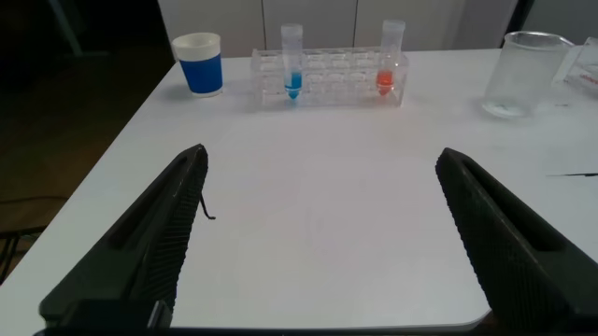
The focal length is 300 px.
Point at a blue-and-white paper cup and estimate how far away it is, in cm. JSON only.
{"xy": [200, 73], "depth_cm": 49.7}
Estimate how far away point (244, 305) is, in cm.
24.9
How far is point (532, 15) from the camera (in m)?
1.445
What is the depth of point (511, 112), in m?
0.446
